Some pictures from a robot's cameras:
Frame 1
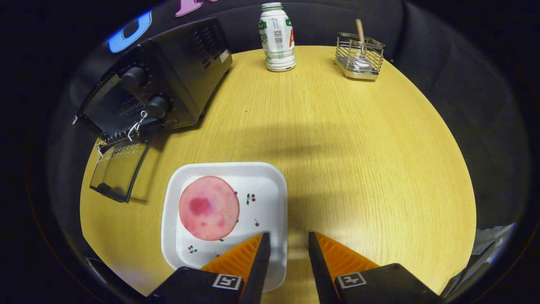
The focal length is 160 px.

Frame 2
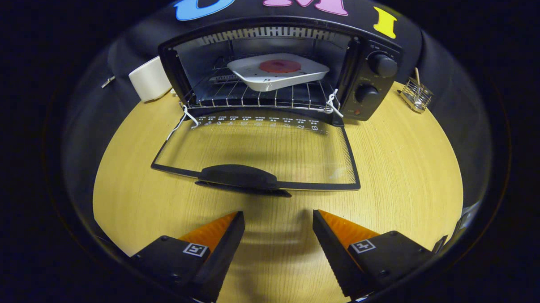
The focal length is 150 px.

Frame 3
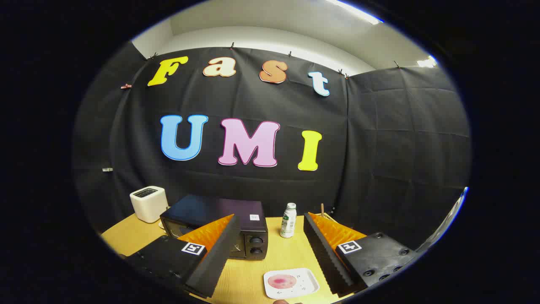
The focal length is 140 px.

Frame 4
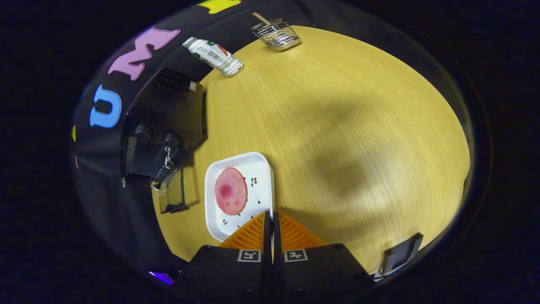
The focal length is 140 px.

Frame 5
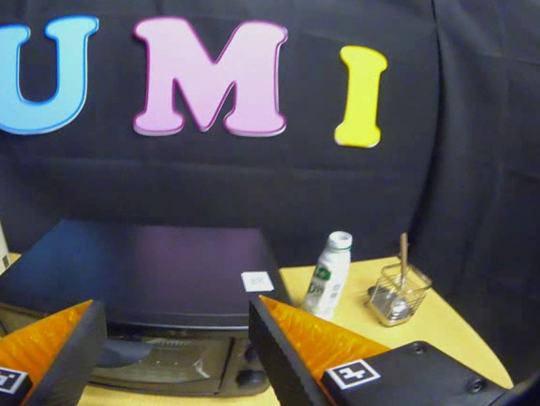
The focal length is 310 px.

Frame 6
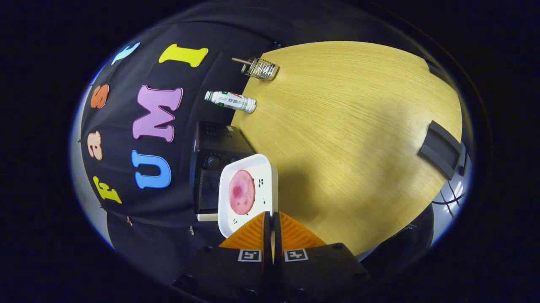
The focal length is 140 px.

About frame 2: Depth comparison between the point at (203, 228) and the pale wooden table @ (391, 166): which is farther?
pale wooden table @ (391, 166)
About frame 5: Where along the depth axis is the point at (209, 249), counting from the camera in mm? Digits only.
371
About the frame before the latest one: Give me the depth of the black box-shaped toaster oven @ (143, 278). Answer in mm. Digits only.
292
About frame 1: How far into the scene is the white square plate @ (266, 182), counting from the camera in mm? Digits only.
178
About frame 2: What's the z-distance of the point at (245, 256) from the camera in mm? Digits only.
131
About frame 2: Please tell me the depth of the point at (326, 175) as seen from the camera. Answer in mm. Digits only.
181
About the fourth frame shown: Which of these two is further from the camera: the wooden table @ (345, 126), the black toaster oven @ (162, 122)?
black toaster oven
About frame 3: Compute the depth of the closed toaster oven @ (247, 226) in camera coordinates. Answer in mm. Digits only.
321
